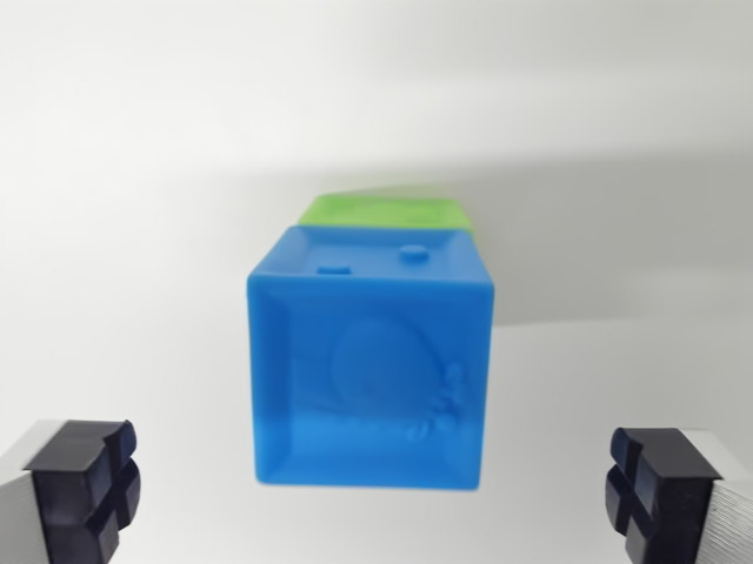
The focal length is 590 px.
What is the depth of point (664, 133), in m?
0.216
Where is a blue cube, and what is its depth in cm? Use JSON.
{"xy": [372, 317], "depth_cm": 13.2}
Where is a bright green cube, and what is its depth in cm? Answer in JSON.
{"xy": [331, 210], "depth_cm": 20.1}
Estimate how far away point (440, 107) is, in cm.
21.4
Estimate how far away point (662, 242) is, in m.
0.228
